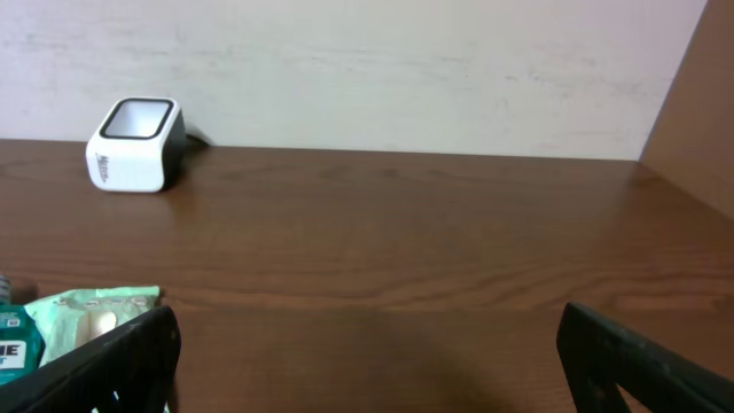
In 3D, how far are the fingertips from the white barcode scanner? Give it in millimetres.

426 mm

